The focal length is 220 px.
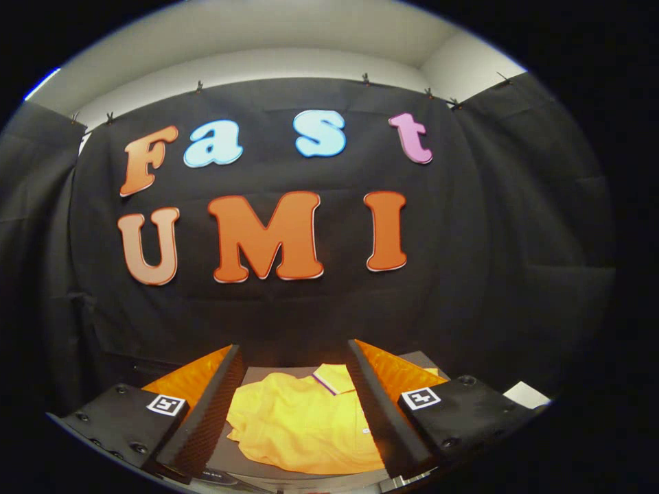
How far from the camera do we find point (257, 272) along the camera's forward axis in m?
0.716

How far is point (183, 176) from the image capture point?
685 mm

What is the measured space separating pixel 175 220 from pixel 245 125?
0.522 m

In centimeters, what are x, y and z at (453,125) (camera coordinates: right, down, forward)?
(69.6, -73.2, 88.8)

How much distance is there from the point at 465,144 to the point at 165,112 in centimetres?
151.6

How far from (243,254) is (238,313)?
0.806ft

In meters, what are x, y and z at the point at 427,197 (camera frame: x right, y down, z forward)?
(0.409, -0.234, 0.849)

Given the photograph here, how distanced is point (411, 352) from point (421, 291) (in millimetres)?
326

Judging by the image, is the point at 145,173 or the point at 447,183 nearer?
the point at 145,173

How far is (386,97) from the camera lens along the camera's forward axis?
33.67 inches

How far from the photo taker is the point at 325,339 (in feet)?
2.525

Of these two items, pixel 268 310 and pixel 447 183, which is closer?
pixel 268 310

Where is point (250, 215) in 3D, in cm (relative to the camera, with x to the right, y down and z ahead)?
(-26.1, -12.2, 71.0)

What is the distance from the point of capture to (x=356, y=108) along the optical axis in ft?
2.703

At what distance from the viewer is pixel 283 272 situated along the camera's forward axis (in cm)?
73.3

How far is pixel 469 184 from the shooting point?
34.86 inches

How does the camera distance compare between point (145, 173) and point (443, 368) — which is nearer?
point (145, 173)

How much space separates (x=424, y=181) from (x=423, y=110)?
503mm

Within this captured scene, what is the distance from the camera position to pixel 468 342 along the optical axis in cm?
91.9

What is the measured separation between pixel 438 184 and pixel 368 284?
0.571 metres

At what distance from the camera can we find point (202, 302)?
686 millimetres
